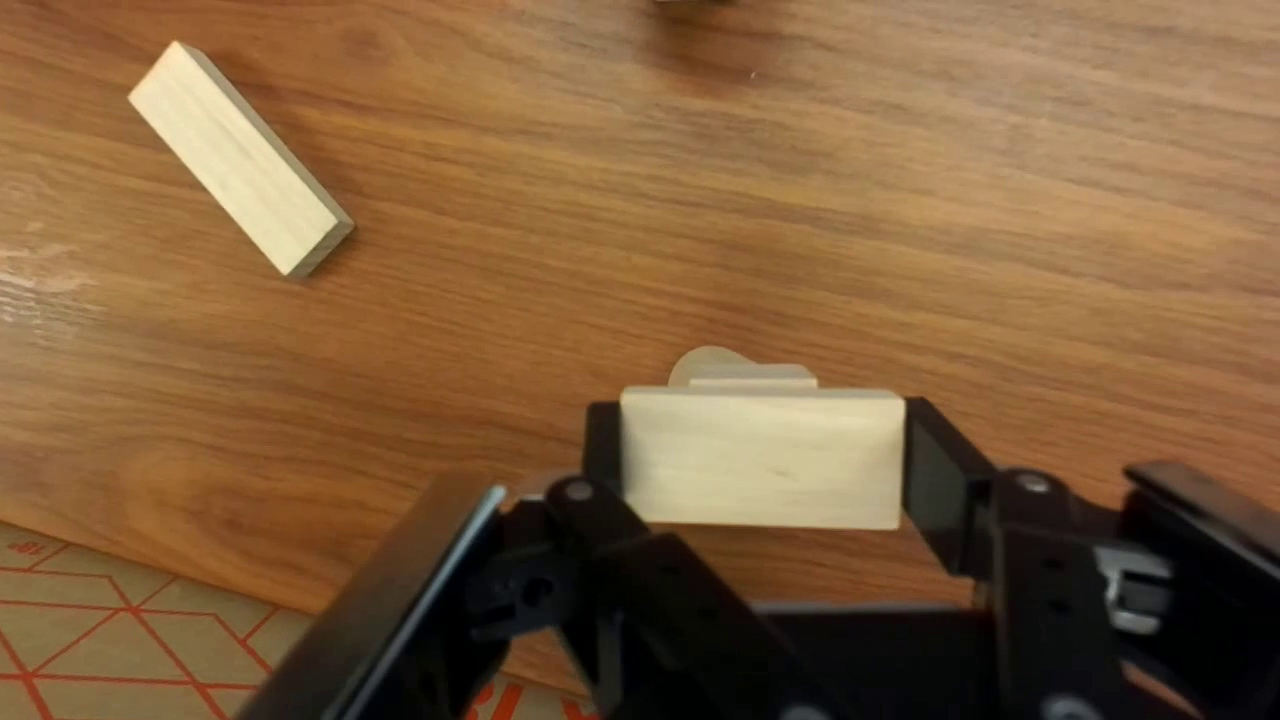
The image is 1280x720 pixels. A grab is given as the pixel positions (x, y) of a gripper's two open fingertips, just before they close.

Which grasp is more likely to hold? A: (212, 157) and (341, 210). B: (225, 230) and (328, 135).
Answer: B

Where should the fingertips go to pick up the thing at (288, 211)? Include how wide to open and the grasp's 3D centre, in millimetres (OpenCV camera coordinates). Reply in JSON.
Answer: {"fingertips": [[213, 210], [303, 114]], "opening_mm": 53, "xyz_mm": [-148, -77, 283]}

